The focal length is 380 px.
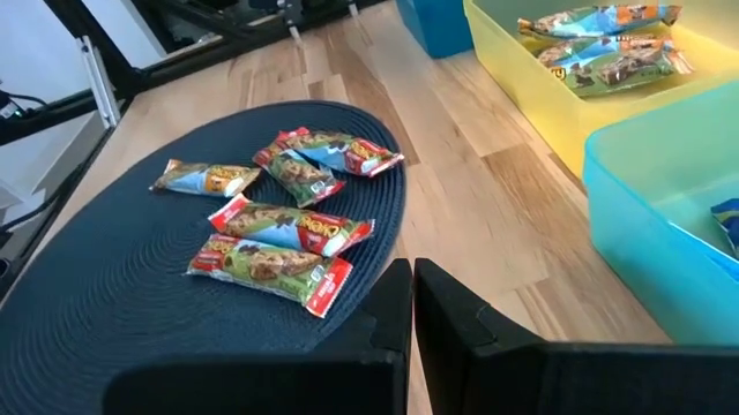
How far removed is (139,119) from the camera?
56.5 cm

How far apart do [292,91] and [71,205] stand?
285 millimetres

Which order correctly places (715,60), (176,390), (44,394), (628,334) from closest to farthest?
(176,390)
(628,334)
(44,394)
(715,60)

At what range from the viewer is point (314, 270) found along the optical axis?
0.819 ft

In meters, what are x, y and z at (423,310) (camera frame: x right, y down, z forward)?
(0.012, 0.023, 0.088)

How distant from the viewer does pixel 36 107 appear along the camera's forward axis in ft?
2.00

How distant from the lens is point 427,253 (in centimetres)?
25.4

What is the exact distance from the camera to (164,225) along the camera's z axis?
355 millimetres

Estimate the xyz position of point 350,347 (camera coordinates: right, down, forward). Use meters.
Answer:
(-0.003, 0.022, 0.062)

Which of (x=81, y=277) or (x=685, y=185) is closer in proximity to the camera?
(x=685, y=185)

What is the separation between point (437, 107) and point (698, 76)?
0.20m

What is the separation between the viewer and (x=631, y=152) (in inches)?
8.05

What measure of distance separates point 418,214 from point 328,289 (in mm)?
85

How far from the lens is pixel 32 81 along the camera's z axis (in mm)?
2067

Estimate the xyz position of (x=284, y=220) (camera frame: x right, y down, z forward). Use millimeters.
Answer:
(-61, 9, 282)

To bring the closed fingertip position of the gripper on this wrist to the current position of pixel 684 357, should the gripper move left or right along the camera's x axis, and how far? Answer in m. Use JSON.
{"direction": "right", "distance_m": 0.021}

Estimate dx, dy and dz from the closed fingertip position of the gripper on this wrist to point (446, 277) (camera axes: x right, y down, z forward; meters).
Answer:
(0.008, -0.002, -0.016)

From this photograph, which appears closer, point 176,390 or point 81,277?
point 176,390

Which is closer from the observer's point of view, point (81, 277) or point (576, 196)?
point (576, 196)

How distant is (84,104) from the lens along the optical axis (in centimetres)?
58.6

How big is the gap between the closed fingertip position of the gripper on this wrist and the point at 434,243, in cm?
15.2

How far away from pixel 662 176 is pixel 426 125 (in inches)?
7.43

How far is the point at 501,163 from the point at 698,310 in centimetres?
16.3

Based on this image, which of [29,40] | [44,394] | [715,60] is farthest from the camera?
[29,40]

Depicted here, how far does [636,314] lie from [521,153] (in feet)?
0.46

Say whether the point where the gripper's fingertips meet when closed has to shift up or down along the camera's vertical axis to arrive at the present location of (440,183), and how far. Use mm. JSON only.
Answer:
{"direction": "up", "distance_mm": 37}

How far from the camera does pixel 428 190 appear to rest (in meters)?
0.29
